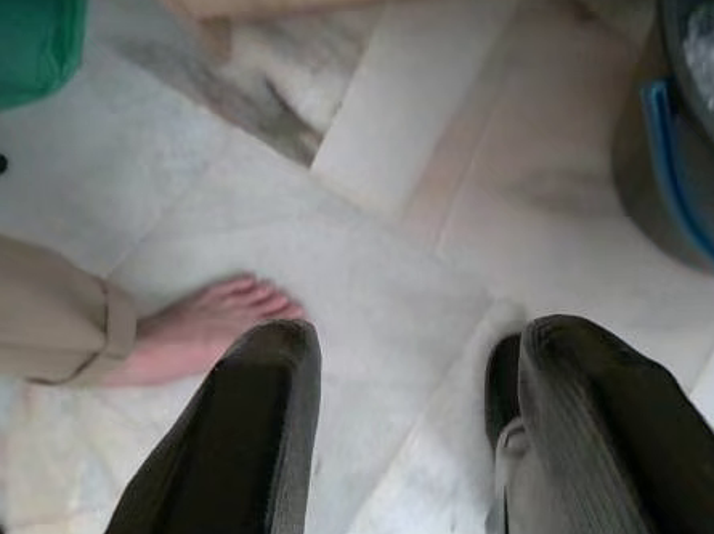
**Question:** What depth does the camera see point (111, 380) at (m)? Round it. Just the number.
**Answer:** 0.60

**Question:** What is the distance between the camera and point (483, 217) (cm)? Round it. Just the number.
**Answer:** 64

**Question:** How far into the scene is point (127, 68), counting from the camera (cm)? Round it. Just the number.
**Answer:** 74

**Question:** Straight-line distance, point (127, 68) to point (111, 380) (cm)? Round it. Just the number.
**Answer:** 36

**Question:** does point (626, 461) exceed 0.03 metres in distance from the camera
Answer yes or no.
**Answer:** Yes.

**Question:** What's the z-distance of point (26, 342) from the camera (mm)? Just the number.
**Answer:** 460

